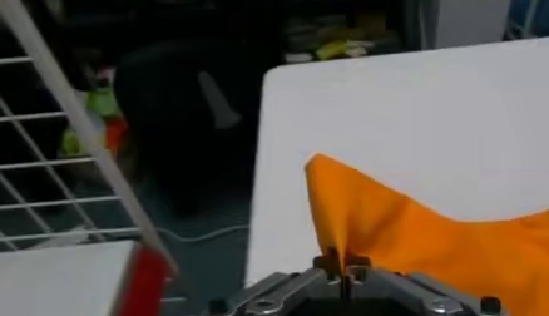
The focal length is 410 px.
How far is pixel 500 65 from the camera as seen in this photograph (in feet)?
1.744

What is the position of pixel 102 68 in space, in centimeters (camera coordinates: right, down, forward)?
(-76.9, -40.3, 195.0)

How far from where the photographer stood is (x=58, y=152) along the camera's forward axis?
1658 millimetres

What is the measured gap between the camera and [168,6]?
1.642 m

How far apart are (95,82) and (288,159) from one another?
1.641m

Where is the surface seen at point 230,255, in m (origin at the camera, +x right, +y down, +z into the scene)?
(-0.134, 0.300, 1.293)

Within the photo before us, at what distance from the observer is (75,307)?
1.290 feet

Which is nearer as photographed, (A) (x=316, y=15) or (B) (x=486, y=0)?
(B) (x=486, y=0)

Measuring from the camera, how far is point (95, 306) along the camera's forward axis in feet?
1.280

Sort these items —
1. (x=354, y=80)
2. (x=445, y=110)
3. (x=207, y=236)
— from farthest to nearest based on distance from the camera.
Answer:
(x=207, y=236) > (x=354, y=80) > (x=445, y=110)

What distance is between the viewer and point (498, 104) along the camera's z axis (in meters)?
0.477

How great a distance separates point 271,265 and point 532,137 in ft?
1.040

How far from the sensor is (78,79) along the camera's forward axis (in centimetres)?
183.9

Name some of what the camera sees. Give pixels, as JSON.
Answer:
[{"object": "T-shirt", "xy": [468, 267]}]

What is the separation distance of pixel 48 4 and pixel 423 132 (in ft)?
5.904

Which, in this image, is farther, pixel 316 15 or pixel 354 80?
pixel 316 15

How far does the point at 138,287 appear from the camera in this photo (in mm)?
419

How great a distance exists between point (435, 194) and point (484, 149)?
88 millimetres
